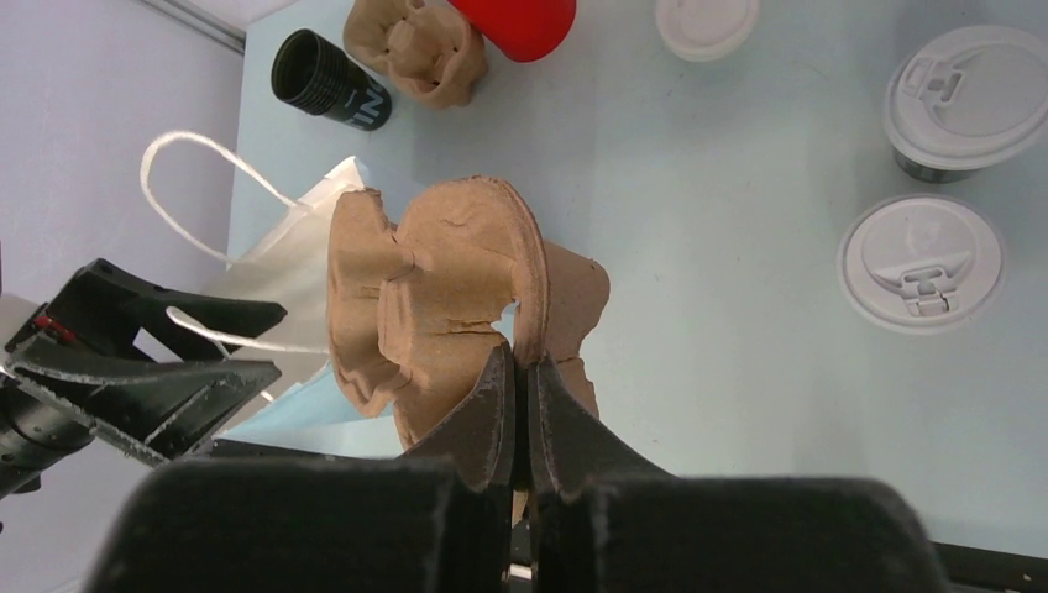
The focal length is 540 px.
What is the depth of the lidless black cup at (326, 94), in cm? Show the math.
Real size ~ 7.6 cm
Edges: (315, 114), (348, 59)
Size in the image = sqrt((348 - 315)**2 + (114 - 59)**2) = 64 px
Distance = focal length * real size / size in the image = 540 * 7.6 / 64 = 64.1 cm
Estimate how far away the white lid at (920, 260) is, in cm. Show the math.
Real size ~ 8.6 cm
Edges: (920, 195), (920, 332)
Size in the image = 332 - 195 = 137 px
Distance = focal length * real size / size in the image = 540 * 8.6 / 137 = 33.9 cm
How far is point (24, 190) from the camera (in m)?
0.697
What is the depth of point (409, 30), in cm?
62.1
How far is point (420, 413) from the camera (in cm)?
15.7
